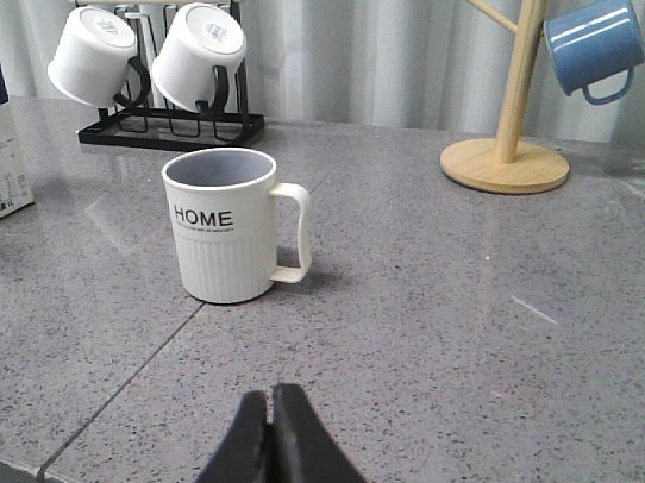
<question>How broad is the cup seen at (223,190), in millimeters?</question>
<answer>100 mm</answer>
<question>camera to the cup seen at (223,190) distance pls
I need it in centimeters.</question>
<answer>39.1 cm</answer>
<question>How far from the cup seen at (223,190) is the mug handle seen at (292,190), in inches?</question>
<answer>2.0 in</answer>
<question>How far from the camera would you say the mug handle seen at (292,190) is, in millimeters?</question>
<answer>410 mm</answer>
